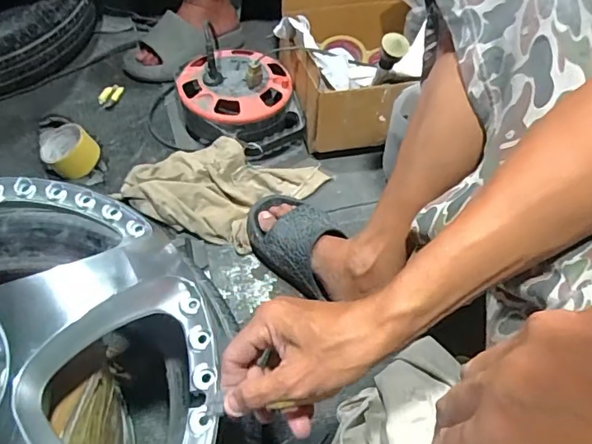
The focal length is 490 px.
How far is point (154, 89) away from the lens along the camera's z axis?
99.8 centimetres

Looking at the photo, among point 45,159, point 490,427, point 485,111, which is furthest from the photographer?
point 45,159

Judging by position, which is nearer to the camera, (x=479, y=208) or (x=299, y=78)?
(x=479, y=208)

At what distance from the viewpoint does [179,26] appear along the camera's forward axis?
1.04m

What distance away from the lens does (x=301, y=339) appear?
0.34 metres

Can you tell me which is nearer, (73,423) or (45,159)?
(73,423)

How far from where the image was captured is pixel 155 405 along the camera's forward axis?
0.62 meters

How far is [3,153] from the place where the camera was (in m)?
0.86

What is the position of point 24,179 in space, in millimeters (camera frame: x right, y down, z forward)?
(-274, -42, 488)

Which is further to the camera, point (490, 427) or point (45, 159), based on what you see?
point (45, 159)

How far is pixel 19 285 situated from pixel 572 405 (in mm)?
398

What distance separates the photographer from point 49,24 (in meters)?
0.94

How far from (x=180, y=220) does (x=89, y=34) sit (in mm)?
593

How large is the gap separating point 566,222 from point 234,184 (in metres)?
0.55

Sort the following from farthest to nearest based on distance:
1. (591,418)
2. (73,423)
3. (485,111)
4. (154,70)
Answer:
(154,70)
(485,111)
(73,423)
(591,418)

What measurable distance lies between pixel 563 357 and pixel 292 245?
0.56 m

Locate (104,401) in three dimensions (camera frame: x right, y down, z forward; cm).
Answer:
(-17.8, 16.7, 45.1)

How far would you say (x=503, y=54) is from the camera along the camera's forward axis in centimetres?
46.8

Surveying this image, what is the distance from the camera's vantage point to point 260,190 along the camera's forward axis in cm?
80.3

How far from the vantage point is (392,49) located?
0.75 metres

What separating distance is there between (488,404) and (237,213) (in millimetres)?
647

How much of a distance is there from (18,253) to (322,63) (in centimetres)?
52.4

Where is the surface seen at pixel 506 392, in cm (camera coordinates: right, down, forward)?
(5.7, 4.6, 13.5)
